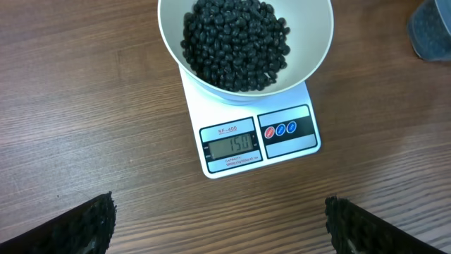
How far ahead of the fingertips is the scale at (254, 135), measured along the gripper's pointing direction? (Unit: m)
=> 0.177 m
What's the spacing between the jaw tips and the white bowl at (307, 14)? (Unit: m)
=> 0.241 m
With a tolerance of 0.03 m, is the gripper pointed at the scale? Reply YES or NO.
=> NO
